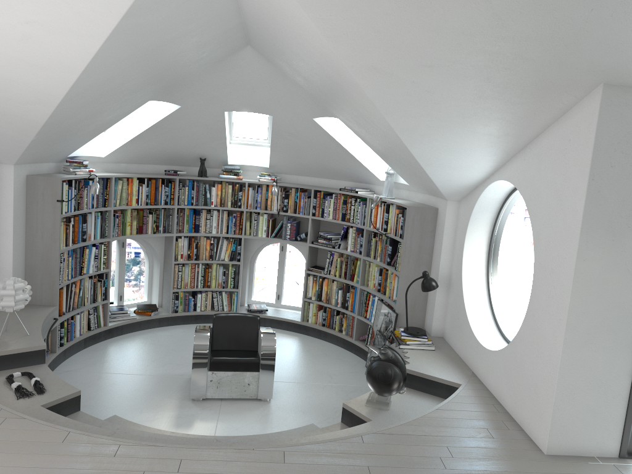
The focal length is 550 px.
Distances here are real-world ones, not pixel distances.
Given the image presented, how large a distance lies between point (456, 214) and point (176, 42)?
3.26 m

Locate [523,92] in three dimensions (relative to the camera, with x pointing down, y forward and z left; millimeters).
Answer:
(-824, 3512, -1333)

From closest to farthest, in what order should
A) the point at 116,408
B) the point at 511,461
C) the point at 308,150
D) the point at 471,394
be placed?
1. the point at 511,461
2. the point at 471,394
3. the point at 116,408
4. the point at 308,150

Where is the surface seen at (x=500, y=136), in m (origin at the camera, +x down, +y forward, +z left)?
(-0.64, 4.16, -1.40)

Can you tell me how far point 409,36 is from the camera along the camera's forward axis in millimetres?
3001

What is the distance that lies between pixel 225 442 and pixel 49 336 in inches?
117

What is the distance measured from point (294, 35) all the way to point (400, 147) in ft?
5.02

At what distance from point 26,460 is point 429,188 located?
4321 millimetres

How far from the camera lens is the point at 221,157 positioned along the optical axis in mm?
7478

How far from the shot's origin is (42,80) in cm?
367

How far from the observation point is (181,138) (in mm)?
6887

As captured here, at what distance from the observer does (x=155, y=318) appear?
734cm

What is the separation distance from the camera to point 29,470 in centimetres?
303

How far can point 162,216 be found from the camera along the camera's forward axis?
7.25m

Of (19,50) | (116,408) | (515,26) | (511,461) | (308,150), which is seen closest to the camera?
(515,26)

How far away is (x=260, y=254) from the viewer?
102ft

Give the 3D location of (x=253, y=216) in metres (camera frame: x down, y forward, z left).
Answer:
(-0.05, 7.65, 0.87)

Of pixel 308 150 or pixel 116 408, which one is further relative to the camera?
pixel 308 150

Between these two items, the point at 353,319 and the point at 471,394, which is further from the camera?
the point at 353,319

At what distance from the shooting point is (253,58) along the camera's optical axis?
18.7 feet

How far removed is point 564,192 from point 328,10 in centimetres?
205

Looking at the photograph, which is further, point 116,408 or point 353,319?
point 353,319

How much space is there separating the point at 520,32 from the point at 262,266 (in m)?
28.7
